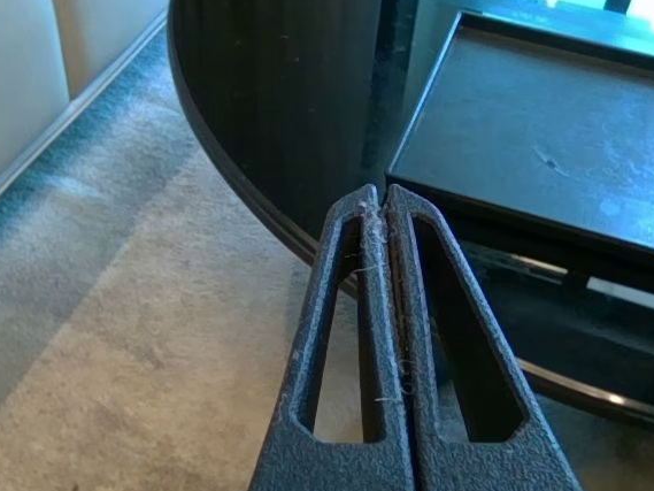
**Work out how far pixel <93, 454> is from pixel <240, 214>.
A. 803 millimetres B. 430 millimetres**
B

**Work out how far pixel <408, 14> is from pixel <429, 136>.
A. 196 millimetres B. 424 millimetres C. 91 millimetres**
A

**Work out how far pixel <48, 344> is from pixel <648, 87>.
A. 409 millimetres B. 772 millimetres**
B

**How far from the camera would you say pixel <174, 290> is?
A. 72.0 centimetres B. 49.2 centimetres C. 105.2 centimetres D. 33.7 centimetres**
C

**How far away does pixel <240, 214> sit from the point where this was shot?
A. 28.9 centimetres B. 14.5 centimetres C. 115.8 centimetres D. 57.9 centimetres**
C

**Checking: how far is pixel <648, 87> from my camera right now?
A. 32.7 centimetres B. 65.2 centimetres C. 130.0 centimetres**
B

